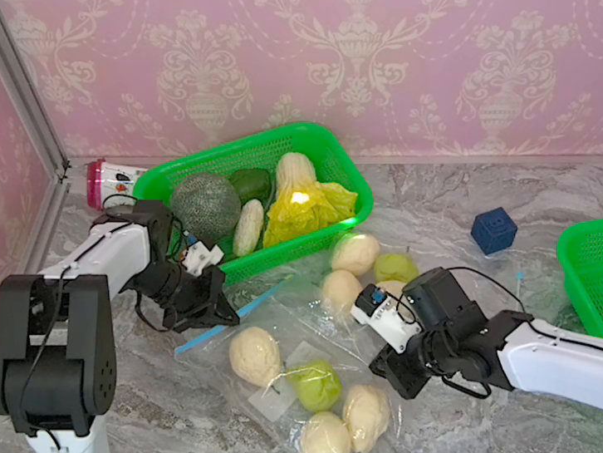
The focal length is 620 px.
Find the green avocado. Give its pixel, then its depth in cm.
(258, 184), 111.6 cm
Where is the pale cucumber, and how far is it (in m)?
(249, 226), 1.072 m
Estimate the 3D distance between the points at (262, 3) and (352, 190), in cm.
34.1
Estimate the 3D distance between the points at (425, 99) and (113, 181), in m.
0.586
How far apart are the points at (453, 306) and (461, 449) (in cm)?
27.1
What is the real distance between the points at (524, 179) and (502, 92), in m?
0.180
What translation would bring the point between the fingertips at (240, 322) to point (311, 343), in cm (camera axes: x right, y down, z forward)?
10.8, 2.8, -1.7
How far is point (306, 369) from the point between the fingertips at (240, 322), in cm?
13.8
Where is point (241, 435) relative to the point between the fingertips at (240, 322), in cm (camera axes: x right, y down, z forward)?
0.8, 15.3, -5.6
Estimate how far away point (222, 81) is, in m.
1.111
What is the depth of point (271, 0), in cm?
98.7
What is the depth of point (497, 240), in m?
1.057
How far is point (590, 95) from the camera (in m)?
1.140
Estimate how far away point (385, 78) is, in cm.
110.6
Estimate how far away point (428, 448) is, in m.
0.873
